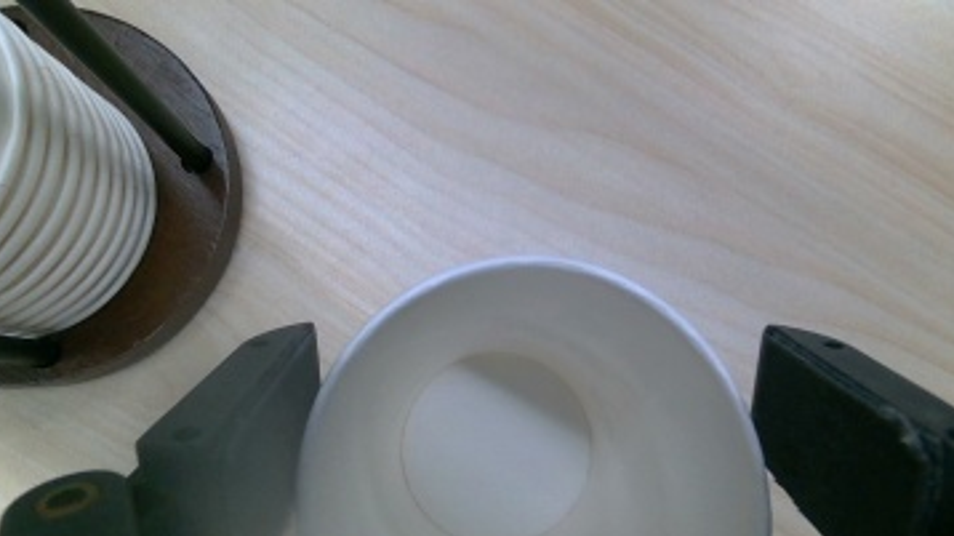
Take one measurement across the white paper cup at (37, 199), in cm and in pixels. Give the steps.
Actual size ≈ 6.6 cm
Opposite edges: (37, 49), (37, 334)
Apparent size = 334 - 49 = 285 px
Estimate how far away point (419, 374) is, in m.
0.14
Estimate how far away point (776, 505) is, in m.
0.17
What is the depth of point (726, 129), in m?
0.18
